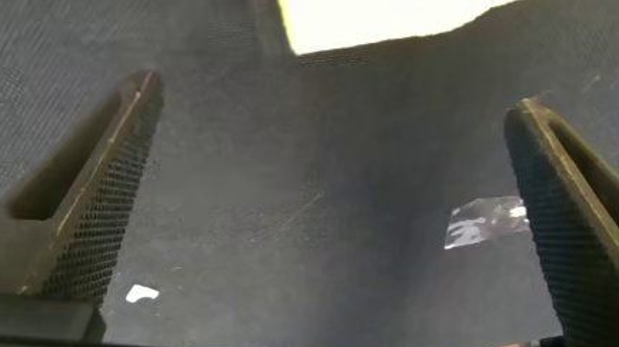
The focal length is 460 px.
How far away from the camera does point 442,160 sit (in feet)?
0.72

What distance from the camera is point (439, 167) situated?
221 mm

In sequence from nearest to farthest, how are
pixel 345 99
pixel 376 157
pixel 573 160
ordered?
1. pixel 573 160
2. pixel 345 99
3. pixel 376 157

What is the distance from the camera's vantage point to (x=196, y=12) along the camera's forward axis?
152 millimetres

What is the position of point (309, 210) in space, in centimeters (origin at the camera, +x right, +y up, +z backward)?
(0.0, -1.8, -22.4)

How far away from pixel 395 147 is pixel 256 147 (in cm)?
6.2

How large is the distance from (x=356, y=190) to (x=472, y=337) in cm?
17.5

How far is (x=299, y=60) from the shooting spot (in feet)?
0.56

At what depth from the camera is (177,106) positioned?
174 millimetres

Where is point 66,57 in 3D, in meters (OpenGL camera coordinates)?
(-0.084, 0.040, -0.153)

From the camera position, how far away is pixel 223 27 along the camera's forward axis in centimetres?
15.8

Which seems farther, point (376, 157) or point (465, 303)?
point (465, 303)

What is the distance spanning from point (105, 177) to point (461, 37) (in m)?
0.14

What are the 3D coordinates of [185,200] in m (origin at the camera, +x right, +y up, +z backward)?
(-0.056, -0.012, -0.206)

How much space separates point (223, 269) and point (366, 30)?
14.1cm

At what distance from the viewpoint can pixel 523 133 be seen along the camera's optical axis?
11.0 centimetres

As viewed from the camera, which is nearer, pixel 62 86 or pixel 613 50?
pixel 62 86

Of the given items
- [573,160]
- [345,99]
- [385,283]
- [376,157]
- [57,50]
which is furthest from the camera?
[385,283]

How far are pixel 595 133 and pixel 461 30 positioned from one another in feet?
0.33

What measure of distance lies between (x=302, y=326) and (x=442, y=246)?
0.315 feet

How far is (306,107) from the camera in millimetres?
187

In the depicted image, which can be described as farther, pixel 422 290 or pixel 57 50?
pixel 422 290

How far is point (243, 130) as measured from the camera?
0.615 ft
